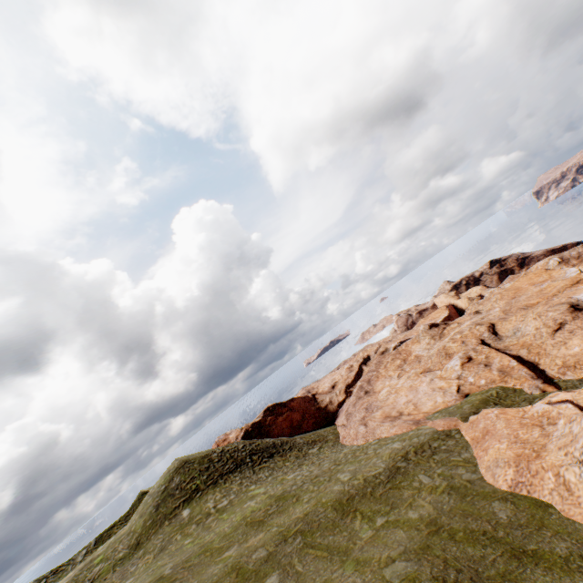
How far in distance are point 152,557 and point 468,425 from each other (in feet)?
94.7

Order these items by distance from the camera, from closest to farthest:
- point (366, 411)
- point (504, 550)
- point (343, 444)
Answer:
point (504, 550)
point (343, 444)
point (366, 411)

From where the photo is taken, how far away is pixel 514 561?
10273 mm

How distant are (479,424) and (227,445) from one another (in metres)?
32.1

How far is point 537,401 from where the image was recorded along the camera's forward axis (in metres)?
22.7

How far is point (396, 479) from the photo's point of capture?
19.0 m

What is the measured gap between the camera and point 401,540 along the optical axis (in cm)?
1316

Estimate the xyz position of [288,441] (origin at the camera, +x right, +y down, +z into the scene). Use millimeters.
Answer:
(-441, 20707, 40281)

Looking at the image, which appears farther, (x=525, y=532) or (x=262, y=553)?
(x=262, y=553)

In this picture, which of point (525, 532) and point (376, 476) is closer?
point (525, 532)

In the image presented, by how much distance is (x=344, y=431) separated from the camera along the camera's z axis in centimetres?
3709

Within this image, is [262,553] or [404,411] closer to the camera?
[262,553]

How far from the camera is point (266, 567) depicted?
1508cm

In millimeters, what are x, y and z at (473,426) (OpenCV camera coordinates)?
(13141, 9782, 21078)

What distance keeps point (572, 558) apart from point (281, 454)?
31516 mm

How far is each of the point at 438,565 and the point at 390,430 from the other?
1924 cm

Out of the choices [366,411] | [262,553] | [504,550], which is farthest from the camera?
[366,411]

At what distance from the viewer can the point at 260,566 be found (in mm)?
15391

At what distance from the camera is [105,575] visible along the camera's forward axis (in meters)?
27.1

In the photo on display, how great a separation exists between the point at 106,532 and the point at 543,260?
94588mm

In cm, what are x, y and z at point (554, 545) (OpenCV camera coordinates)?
(938, 906, 1041)

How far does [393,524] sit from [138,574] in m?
22.7

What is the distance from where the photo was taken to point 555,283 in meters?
39.0
